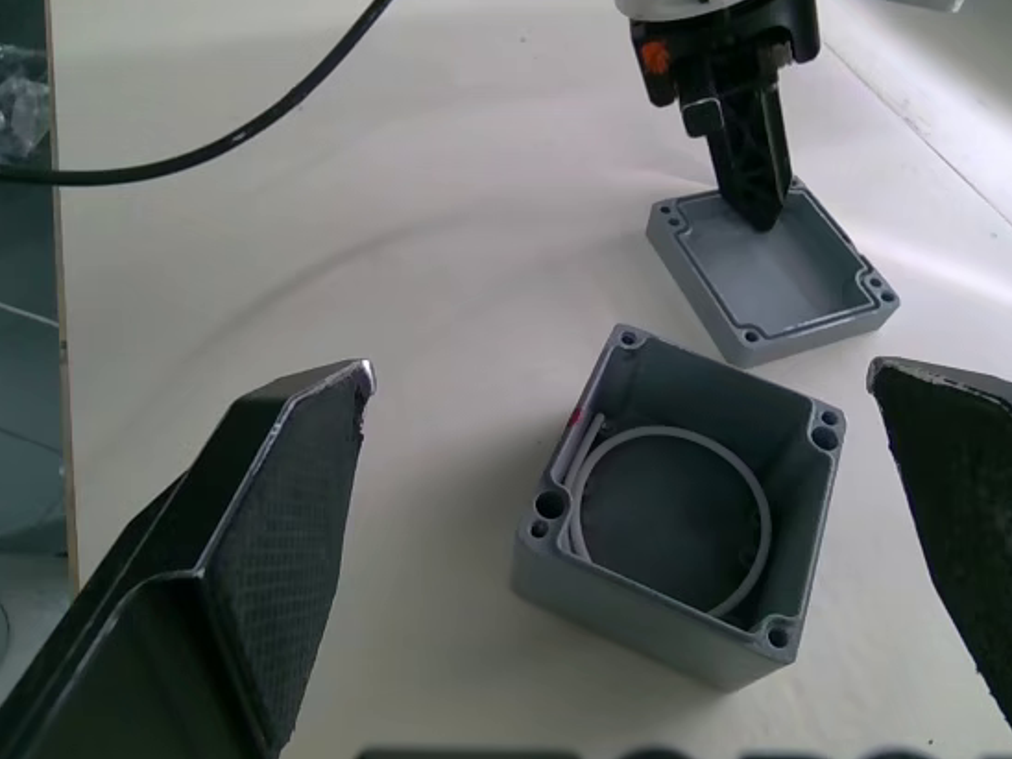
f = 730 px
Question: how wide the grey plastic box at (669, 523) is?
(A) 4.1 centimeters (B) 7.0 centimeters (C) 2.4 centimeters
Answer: B

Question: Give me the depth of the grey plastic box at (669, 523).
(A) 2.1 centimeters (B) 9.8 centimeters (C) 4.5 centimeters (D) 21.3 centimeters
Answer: D

